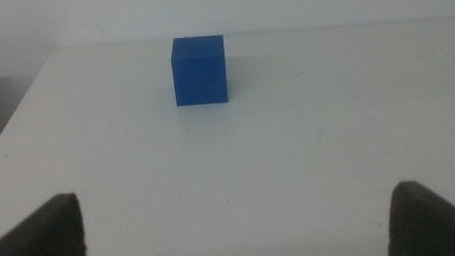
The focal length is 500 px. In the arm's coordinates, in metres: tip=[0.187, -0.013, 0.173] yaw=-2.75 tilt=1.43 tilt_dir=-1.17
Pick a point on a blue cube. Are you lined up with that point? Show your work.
Blue cube: at (198, 51)
Going straight down, the gripper lands: below the image
Error right in the image ≈ -0.033 m
Error up in the image ≈ 0.349 m
Image right, in the arm's axes = (cos(yaw), sin(yaw)) = (cos(-2.75), sin(-2.75)) = (-0.924, -0.382)
Image up, in the arm's axes = (-sin(yaw), cos(yaw)) = (0.382, -0.924)
Move = error right · image right + error up · image up = -0.033 · (-0.924, -0.382) + 0.349 · (0.382, -0.924) = (0.164, -0.310) m
Target = tip + move = (0.187, -0.013) + (0.164, -0.310) = (0.351, -0.323) m
Distance to move = √(0.164² + (-0.310)²) = 0.351 m
Lined up (within 0.02 m)? 0.351 ≥ 0.02, so no
